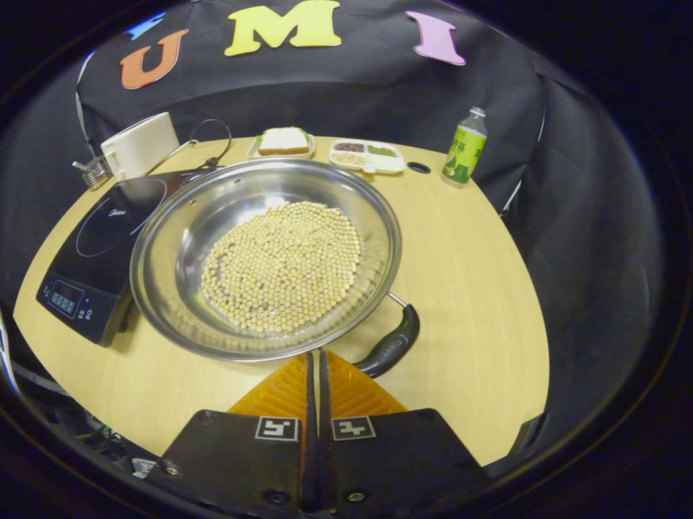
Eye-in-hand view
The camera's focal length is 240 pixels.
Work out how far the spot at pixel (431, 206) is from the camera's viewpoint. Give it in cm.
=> 38.6 centimeters
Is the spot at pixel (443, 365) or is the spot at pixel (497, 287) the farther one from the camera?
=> The spot at pixel (497, 287)
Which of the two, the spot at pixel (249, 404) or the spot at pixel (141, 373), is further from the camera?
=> The spot at pixel (141, 373)
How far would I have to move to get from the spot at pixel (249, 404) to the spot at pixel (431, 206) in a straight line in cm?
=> 40.5 centimeters
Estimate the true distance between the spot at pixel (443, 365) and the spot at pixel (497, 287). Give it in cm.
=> 15.5 centimeters
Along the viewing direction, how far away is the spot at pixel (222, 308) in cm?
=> 19.7 centimeters
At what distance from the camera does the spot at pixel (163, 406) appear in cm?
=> 13.2 centimeters
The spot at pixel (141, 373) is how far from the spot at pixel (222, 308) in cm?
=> 14.4 centimeters
